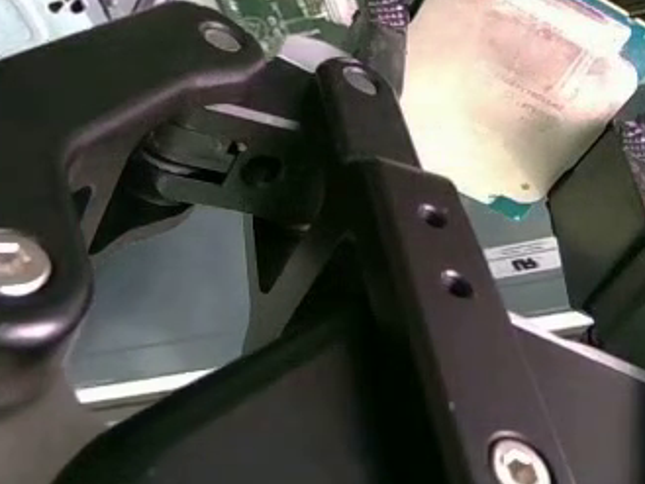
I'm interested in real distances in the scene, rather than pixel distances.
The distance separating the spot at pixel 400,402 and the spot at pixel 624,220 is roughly 7.4 centimeters.
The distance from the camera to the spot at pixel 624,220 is 12.7 centimeters.
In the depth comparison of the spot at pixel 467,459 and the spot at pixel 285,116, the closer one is the spot at pixel 467,459.
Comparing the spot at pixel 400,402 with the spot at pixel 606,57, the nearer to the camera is the spot at pixel 400,402.
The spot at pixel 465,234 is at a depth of 8.6 centimeters.
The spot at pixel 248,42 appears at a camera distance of 10.7 centimeters.
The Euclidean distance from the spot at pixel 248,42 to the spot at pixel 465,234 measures 4.3 centimeters.
